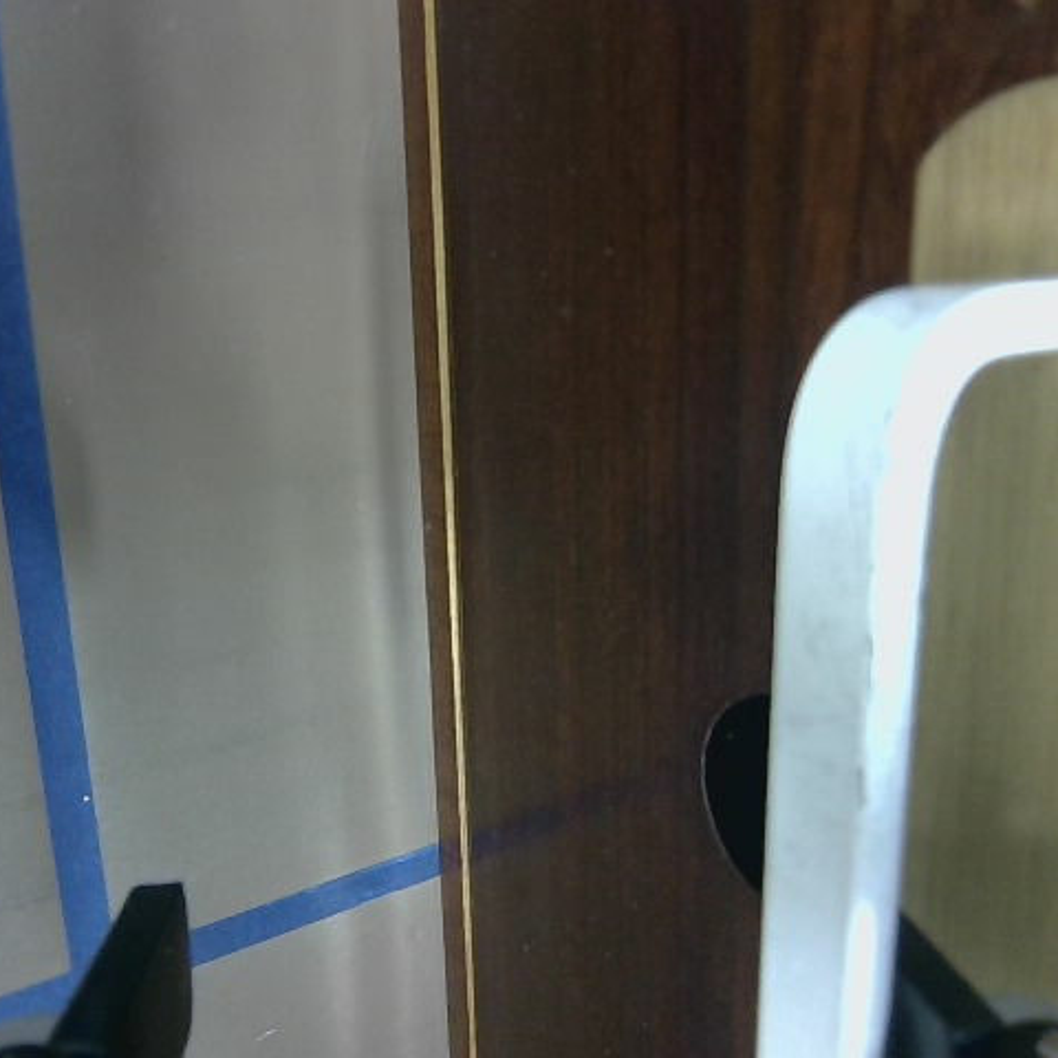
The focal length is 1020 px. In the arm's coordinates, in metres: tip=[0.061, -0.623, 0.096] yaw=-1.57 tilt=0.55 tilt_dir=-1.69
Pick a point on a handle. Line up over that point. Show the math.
Handle: pixel (889, 373)
Spot straight below the gripper: (251, 714)
Offset right in the image: about 0.005 m
Offset up in the image: about 0.081 m
Image right, in the arm's axes = (cos(yaw), sin(yaw)) = (cos(-1.57), sin(-1.57)) = (0.001, -1.000)
Image up, in the arm's axes = (-sin(yaw), cos(yaw)) = (1.000, 0.001)
Move = offset right * image right + offset up * image up = 0.005 * (0.001, -1.000) + 0.081 * (1.000, 0.001) = (0.081, -0.005) m
New position = tip + move = (0.061, -0.623) + (0.081, -0.005) = (0.142, -0.628) m
Length of the move = sqrt(0.081^2 + (-0.005)^2) = 0.081 m
Lined up already (within 0.02 m)? 0.081 >= 0.02, so no
